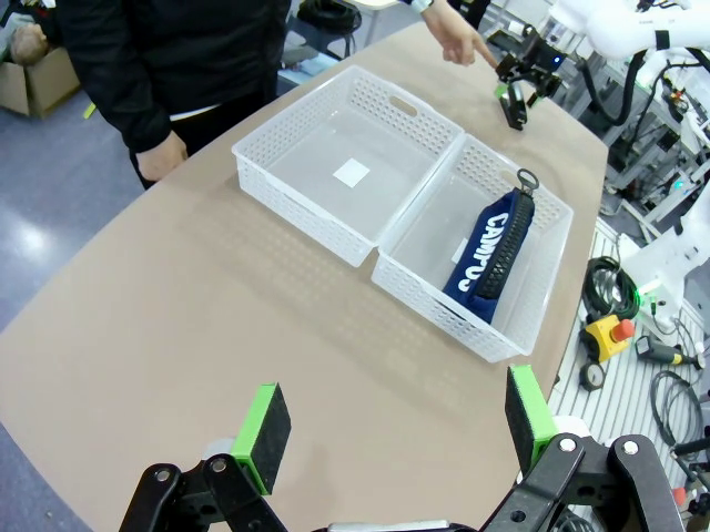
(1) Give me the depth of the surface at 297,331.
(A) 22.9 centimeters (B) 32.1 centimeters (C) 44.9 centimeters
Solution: (C)
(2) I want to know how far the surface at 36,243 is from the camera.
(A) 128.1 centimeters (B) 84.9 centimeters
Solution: (A)
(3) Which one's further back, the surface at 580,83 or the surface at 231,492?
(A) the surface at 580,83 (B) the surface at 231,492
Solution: (A)
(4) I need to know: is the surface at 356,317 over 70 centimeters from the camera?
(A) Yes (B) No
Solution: (B)
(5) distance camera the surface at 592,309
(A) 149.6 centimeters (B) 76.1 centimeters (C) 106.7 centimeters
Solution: (B)
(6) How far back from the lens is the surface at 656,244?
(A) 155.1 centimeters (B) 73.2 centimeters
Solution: (B)
